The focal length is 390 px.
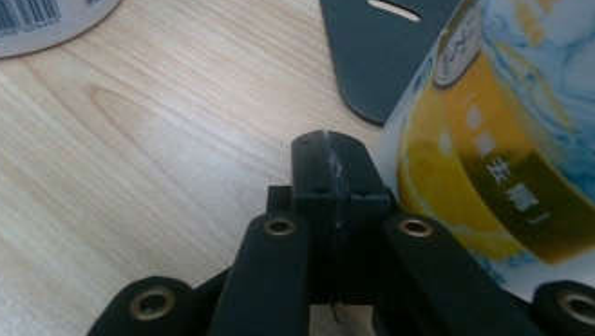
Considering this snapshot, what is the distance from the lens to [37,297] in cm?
9.1

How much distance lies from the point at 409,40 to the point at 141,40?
10.9cm

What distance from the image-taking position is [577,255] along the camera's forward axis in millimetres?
79

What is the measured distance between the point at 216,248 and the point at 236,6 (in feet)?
0.336

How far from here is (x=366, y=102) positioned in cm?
14.2

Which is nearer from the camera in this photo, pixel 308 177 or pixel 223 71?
pixel 308 177

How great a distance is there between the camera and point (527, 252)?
85 mm

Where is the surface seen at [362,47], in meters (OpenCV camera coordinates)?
(0.026, -0.049, 0.158)

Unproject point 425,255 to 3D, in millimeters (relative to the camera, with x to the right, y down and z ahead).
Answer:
(21, 14, 66)

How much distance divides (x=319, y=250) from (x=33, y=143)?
89mm

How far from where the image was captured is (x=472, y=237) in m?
0.080

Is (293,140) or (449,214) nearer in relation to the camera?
(449,214)

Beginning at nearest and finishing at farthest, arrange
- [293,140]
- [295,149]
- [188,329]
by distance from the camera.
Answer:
[188,329] < [295,149] < [293,140]

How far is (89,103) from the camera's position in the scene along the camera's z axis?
120 mm

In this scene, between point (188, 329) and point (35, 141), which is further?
point (35, 141)

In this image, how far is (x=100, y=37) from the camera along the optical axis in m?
0.135

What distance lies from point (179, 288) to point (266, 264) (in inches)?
0.55

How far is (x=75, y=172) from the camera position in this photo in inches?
4.26

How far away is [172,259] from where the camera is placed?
102 mm

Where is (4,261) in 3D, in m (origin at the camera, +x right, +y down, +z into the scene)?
(-0.071, 0.023, 0.093)

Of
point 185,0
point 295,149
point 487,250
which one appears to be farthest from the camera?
point 185,0

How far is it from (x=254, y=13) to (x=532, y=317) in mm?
140

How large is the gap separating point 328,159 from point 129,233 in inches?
2.21
